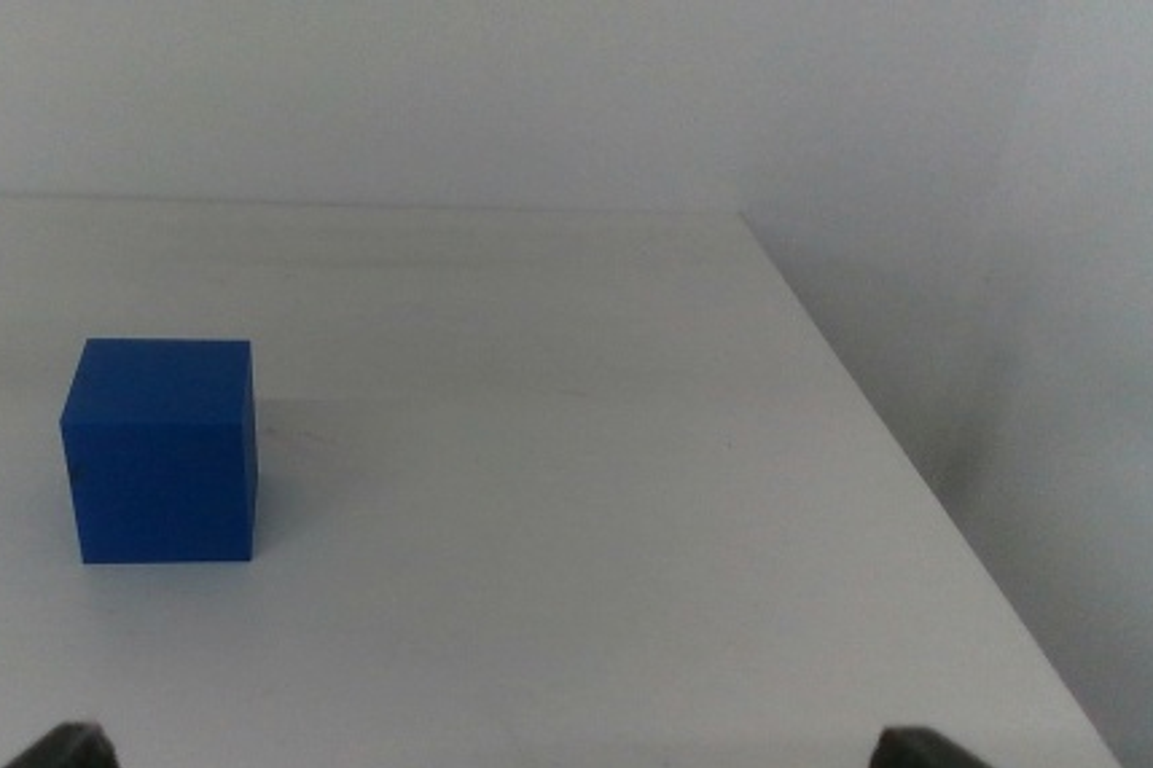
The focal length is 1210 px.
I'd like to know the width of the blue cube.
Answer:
Around 54 millimeters across.
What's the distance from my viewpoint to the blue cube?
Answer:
358 millimeters or so.
